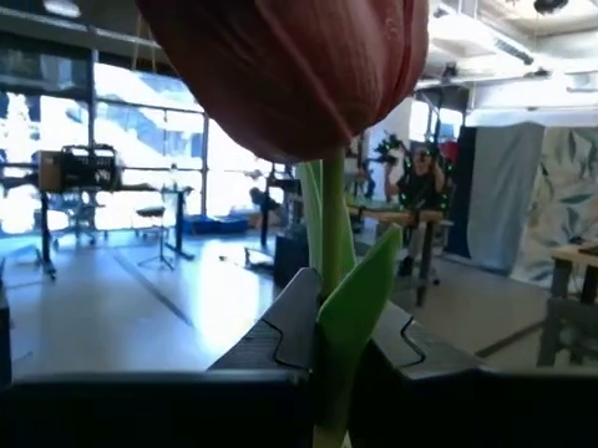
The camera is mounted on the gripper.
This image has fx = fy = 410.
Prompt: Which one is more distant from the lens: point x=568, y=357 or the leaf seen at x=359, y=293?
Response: Point x=568, y=357.

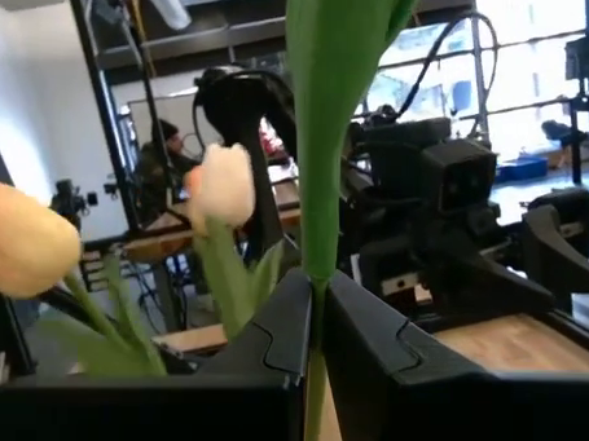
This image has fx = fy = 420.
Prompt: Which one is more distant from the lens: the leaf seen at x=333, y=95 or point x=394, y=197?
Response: Point x=394, y=197.

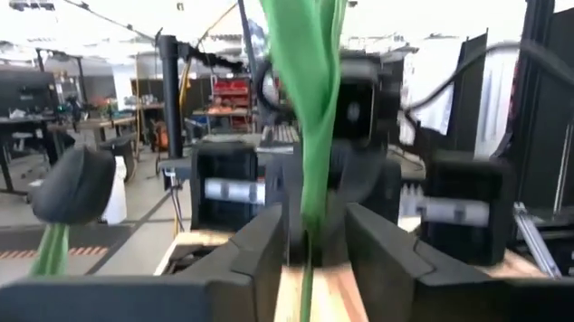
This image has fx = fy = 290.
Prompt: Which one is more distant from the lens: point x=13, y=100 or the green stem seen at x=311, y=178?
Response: Point x=13, y=100.

